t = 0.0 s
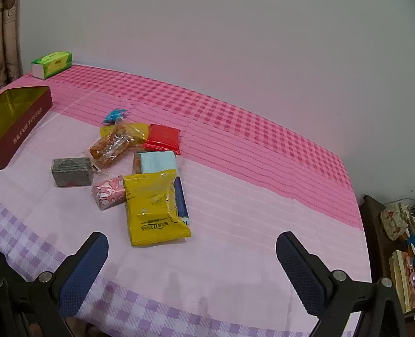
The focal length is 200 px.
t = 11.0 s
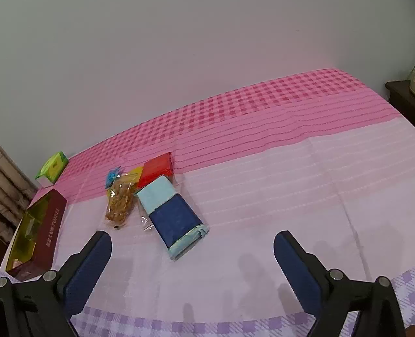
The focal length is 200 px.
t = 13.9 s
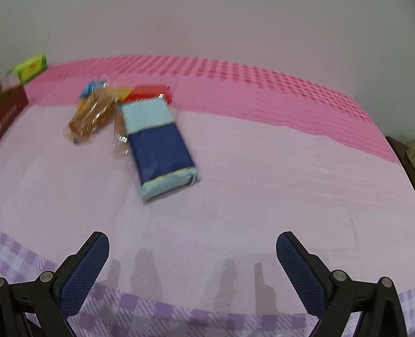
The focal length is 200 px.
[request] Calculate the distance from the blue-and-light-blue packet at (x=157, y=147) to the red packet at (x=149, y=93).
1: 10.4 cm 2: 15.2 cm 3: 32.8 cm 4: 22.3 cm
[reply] 1
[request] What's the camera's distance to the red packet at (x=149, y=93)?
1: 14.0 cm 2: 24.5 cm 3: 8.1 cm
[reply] 2
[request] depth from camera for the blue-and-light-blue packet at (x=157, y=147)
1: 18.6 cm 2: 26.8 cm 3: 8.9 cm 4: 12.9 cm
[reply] 1
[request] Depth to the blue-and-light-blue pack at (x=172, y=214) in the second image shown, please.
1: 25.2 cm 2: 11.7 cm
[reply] 1
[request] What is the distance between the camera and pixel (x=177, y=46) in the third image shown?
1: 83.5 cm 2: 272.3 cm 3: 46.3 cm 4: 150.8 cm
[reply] 3
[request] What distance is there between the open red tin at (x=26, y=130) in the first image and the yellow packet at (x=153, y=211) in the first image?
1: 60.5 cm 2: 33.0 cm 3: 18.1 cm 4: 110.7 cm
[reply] 2
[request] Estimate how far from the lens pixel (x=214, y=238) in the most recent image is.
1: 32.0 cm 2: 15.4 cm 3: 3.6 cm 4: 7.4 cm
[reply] 2
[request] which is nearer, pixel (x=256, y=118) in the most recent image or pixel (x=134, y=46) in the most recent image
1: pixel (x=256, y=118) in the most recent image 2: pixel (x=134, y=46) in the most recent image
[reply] 1
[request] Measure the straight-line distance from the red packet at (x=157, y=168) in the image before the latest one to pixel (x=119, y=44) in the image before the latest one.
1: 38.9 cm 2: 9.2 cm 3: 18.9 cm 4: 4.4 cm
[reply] 1
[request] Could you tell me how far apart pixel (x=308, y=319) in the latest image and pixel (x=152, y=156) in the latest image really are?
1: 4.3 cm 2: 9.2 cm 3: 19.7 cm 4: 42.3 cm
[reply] 3
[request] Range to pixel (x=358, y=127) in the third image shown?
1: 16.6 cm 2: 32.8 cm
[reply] 2
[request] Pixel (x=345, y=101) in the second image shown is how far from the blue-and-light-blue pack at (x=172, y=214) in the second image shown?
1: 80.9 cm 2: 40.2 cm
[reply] 2
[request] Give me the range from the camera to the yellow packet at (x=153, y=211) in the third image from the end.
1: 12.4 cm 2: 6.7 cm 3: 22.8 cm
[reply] 3
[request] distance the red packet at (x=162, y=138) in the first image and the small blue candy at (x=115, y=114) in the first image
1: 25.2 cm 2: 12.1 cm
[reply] 2
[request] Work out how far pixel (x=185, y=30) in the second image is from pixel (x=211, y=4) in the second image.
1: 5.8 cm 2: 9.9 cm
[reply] 2
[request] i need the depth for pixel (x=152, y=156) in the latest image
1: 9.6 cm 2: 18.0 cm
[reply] 2
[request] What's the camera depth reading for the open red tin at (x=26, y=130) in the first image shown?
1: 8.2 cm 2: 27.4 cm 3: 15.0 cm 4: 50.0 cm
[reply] 2
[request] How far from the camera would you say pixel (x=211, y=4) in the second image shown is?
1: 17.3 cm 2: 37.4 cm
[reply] 2
